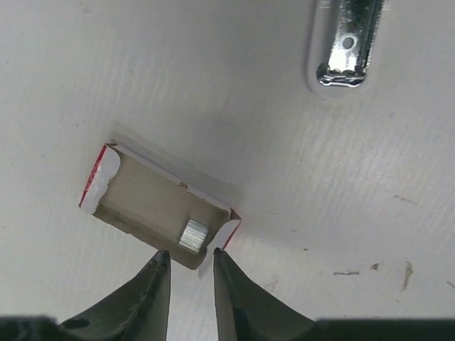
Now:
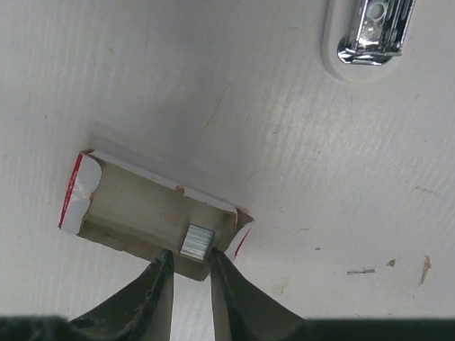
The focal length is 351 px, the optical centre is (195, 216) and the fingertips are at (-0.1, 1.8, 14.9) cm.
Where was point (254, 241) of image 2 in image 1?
[247, 239]
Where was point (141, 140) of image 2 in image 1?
[155, 140]
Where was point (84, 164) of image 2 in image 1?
[106, 154]
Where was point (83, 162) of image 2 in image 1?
[106, 153]
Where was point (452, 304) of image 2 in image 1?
[436, 311]
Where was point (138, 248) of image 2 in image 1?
[143, 233]
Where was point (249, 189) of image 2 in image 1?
[244, 191]
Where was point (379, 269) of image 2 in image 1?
[363, 272]
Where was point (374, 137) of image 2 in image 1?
[354, 149]
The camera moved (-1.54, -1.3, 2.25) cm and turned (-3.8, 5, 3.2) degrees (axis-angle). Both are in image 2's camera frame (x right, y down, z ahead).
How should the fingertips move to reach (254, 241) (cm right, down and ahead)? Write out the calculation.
Same point in image 1: (247, 239)
Lens distortion: small
Corrected for the turn = (247, 239) rotated by (3.8, -5, -3.2) degrees = (216, 214)
Shift in x = 216 - 254 = -38 px
Pixels from centre = 216 - 195 = 21 px
Depth = (focal length * move right - pixels from centre * move ahead) / shift = (351 * (-1.54) - 21 * 2.25) / (-38) = (-540.54 - 47.25) / (-38) = -587.79 / (-38) = 15.5 cm
Right of the camera = (x - centre x) * depth / focal length = (254 - 195) * 15.5 / 351 = 2.6 cm
Down from the camera = (y - centre y) * depth / focal length = (241 - 216) * 15.5 / 351 = 1.1 cm
From the fingertips = (right, down, depth) - fingertips = (2.6, 1.1, 15.5) - (-0.1, 1.8, 14.9) = (2.7, -0.7, 0.6) cm
Between the fingers? maybe
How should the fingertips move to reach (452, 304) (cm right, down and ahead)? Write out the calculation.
Same point in image 1: (436, 311)
Lens distortion: small
Corrected for the turn = (436, 311) rotated by (3.8, -5, -3.2) degrees = (394, 270)
Shift in x = 394 - 452 = -58 px
Pixels from centre = 394 - 195 = 199 px
Depth = (focal length * move right - pixels from centre * move ahead) / shift = (351 * (-1.54) - 199 * 2.25) / (-58) = (-540.54 - 447.75) / (-58) = -988.29 / (-58) = 17.0 cm
Right of the camera ≈ 12.6 cm
Down from the camera ≈ 4.3 cm
From the fingertips = (right, down, depth) - fingertips = (12.6, 4.3, 17.0) - (-0.1, 1.8, 14.9) = (12.7, 2.5, 2.1) cm
Between the fingers? no
